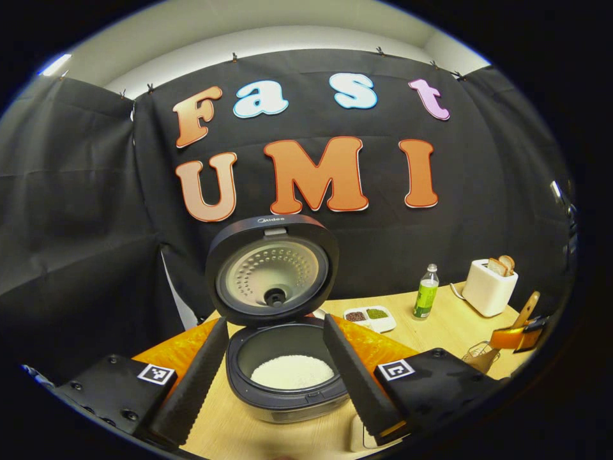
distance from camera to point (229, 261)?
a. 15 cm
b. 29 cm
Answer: b
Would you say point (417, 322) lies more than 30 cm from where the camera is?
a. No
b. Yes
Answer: b
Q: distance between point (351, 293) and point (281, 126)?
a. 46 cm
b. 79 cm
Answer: b
